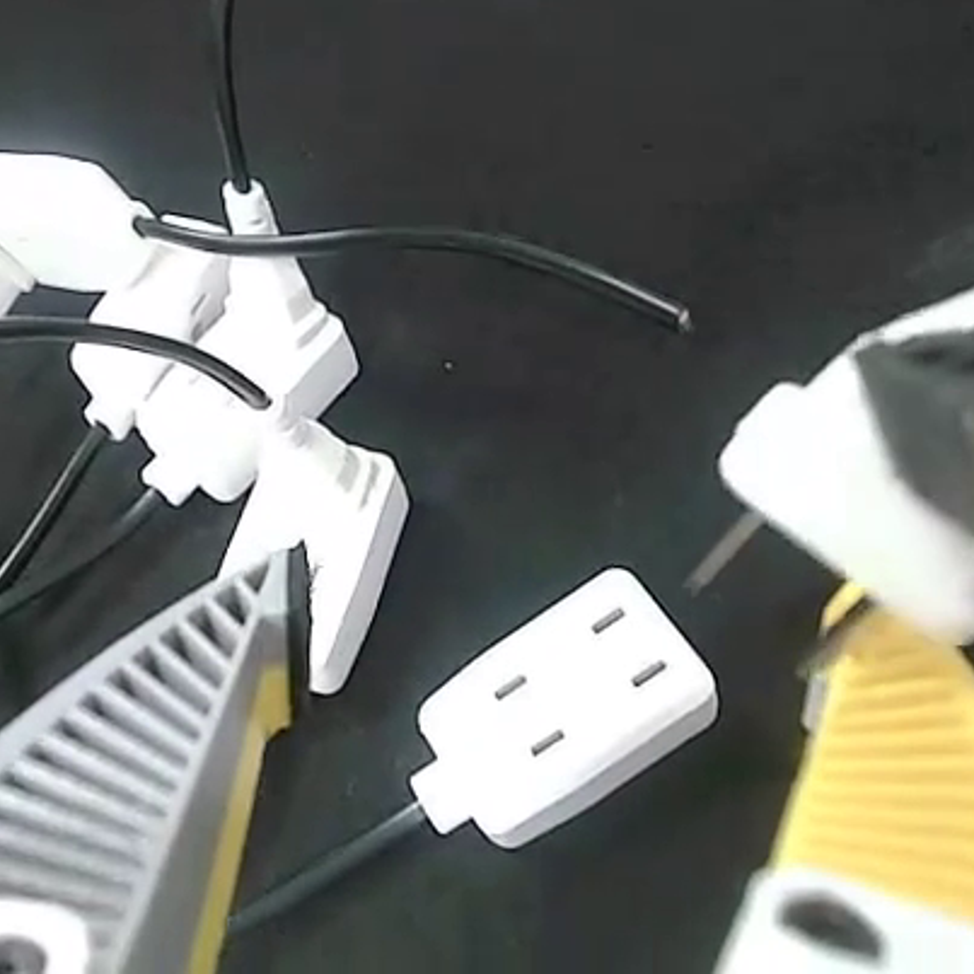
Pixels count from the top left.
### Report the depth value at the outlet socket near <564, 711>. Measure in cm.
20.1 centimetres

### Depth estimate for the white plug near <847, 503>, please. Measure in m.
0.104 metres

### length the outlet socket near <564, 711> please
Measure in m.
0.058 metres

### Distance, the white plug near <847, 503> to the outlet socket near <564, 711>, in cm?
10.9 centimetres

